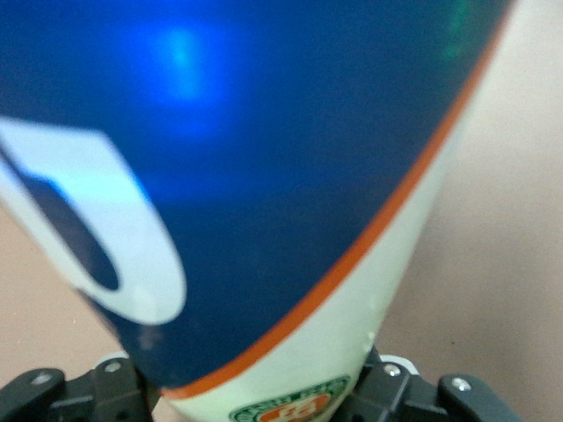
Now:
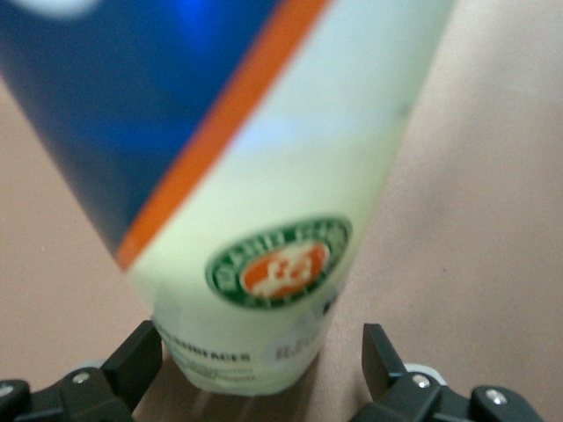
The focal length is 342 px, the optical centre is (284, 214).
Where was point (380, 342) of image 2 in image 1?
on the gripper
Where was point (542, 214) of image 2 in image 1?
[539, 280]
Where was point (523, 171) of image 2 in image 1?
[520, 234]
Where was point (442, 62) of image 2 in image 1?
hidden
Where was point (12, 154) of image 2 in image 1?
hidden
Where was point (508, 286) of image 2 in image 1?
[507, 357]
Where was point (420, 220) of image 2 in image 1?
[422, 287]
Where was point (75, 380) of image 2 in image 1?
on the gripper
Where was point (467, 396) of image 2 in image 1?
on the gripper
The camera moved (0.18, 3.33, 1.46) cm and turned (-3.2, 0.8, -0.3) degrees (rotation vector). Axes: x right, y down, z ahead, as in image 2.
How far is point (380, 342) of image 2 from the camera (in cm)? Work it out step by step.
Same point in image 1: it moves with the camera, so can't triangulate
Estimated depth ≈ 13.3 cm
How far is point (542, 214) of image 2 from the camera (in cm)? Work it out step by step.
Same point in image 1: (539, 280)
Lens distortion: small
Without the rotation = (539, 280) rotated by (3.2, -0.8, 0.3) degrees = (529, 261)
Disparity in y = 261 - 214 = 47 px
Pixels from centre = 261 - 214 = 47 px
Depth = (focal length · move down - pixels from centre · move ahead) / disparity = (342 · 3.33 - 47 · 1.46) / 47 = (1138.86 - 68.62) / 47 = 1070.24 / 47 = 22.8 cm
